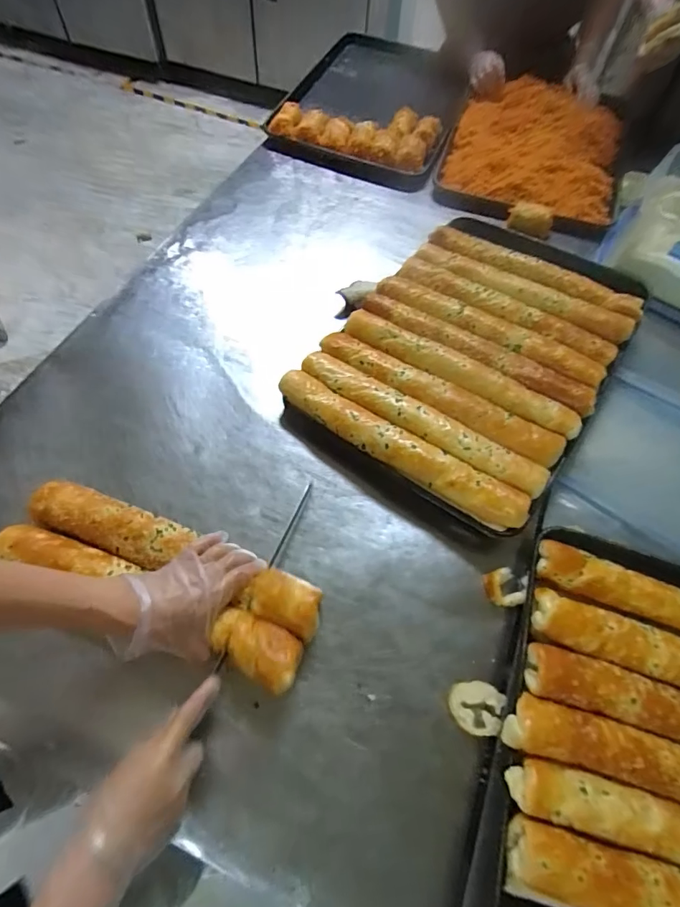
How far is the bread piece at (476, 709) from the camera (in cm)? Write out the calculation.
Opposite edges: (447, 705), (505, 705)
Real span ≈ 6.5 cm
Span in the image = 505 - 447 = 58 px
Focal length ≈ 450 px
Distance from the camera = focal length × real span / span in the image = 450 × 6.5 / 58 = 50.4 cm
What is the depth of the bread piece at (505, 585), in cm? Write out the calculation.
Opposite edges: (483, 586), (527, 586)
Real span ≈ 5.6 cm
Span in the image = 527 - 483 = 44 px
Distance from the camera = focal length × real span / span in the image = 450 × 5.6 / 44 = 57.3 cm
